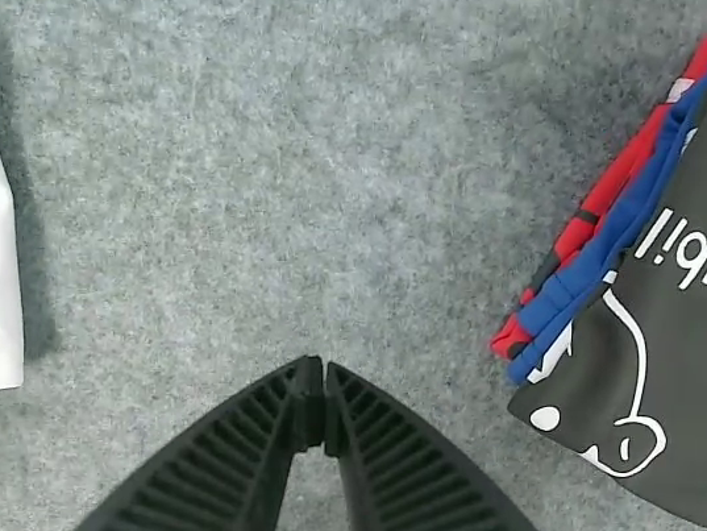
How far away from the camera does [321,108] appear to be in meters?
0.247

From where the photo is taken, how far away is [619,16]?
24.4 cm

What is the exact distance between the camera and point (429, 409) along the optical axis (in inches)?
10.56

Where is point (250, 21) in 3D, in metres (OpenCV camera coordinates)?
(-0.041, -0.098, 0.242)

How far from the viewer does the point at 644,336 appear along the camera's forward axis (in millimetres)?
208

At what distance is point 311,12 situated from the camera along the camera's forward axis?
242mm

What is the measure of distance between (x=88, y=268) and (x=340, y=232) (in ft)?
0.354

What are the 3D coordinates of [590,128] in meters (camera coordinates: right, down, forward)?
(0.100, -0.058, 0.250)

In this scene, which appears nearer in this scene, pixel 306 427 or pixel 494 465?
pixel 306 427

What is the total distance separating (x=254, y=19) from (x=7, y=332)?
16.5 cm

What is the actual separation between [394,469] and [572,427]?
14.7 cm

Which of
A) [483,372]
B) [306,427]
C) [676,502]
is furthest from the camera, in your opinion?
[483,372]

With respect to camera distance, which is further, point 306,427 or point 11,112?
point 11,112

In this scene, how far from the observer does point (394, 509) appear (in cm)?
8.7

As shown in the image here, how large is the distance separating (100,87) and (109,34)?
0.021 metres

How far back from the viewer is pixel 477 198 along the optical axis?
0.832 ft

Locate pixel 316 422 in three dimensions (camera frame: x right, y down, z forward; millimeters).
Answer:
(-8, 32, 122)

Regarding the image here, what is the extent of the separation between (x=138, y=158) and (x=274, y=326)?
9.0cm

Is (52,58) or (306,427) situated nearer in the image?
(306,427)

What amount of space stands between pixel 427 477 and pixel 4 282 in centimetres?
22.6

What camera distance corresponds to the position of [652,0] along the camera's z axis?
0.799 ft

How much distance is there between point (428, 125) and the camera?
249 millimetres

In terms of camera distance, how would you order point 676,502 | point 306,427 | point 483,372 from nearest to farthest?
1. point 306,427
2. point 676,502
3. point 483,372
